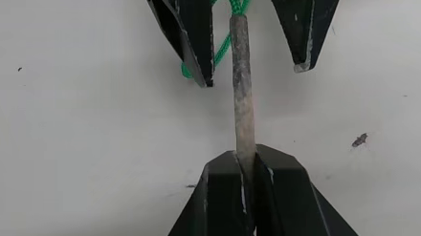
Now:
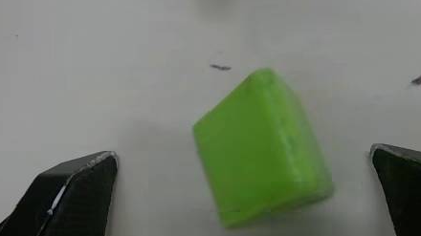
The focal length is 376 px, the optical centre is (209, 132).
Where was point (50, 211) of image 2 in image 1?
on the gripper
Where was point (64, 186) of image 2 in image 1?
on the gripper
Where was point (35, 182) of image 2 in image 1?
on the gripper
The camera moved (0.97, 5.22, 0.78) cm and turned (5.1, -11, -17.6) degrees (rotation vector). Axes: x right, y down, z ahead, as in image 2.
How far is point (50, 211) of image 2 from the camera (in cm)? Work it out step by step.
In image 1: it moves with the camera, so can't triangulate
Estimated depth ~ 6.5 cm
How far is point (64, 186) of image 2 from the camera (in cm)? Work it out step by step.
In image 1: it moves with the camera, so can't triangulate
Estimated depth ~ 7.0 cm
